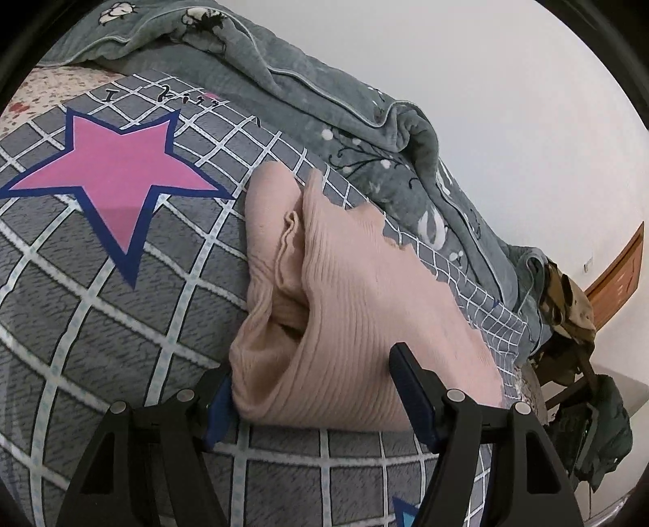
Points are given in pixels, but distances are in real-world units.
[INFO] point (x=420, y=79) to point (x=297, y=282) dist: 82 cm
[INFO] point (x=519, y=227) ↔ point (x=163, y=172) distance: 117 cm
[INFO] depth of point (x=420, y=79): 54 cm
